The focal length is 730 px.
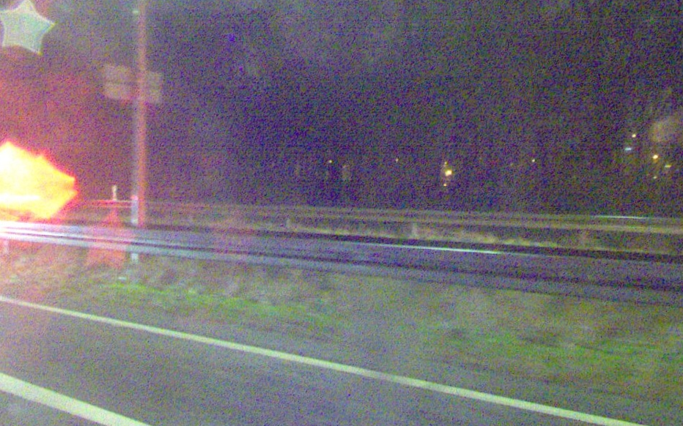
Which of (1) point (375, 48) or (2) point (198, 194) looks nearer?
(2) point (198, 194)

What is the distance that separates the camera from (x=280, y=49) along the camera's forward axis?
42858 millimetres

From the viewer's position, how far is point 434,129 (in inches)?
865

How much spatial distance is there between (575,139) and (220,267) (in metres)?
14.1

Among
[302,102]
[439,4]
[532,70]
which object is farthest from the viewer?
[302,102]

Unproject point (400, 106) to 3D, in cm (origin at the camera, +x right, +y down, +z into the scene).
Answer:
(207, -370, 2614)

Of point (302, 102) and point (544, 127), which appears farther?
point (302, 102)

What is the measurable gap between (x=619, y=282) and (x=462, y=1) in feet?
62.3

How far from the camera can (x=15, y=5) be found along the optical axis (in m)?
42.6

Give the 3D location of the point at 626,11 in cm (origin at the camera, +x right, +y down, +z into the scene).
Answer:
(1384, -966, 3691)

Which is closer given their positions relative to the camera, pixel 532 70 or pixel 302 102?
pixel 532 70

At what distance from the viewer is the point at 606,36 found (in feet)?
70.5

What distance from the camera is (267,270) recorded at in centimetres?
854

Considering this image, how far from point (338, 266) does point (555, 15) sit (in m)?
15.9

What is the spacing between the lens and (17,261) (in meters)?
10.4

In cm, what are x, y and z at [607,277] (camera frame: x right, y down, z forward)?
(199, 46, 584)

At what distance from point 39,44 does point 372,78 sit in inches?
891

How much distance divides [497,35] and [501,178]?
6253mm

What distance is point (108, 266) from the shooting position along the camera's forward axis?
30.4 ft

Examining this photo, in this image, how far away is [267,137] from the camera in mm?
64992

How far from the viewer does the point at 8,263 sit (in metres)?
10.3

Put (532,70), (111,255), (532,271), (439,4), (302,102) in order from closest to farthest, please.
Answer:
(532,271) < (111,255) < (439,4) < (532,70) < (302,102)

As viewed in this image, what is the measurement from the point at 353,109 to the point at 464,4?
51.9 ft
